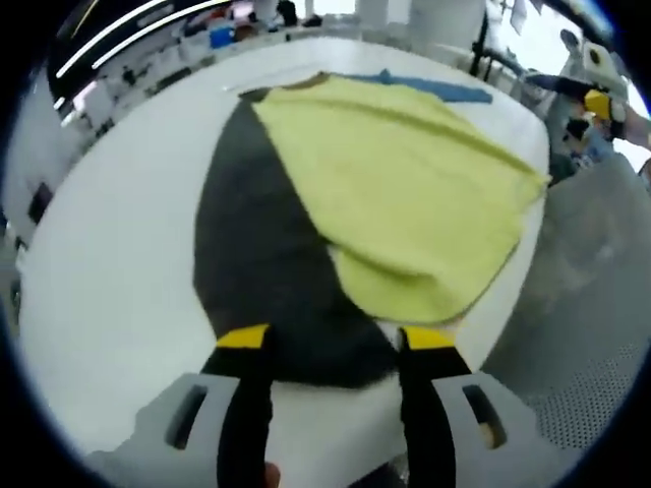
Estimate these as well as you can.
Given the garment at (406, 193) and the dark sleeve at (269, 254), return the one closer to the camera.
dark sleeve

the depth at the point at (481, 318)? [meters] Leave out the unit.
0.118

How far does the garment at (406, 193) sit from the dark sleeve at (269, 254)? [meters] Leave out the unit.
0.116

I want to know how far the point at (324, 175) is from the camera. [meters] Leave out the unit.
0.175

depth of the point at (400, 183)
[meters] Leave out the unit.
0.174

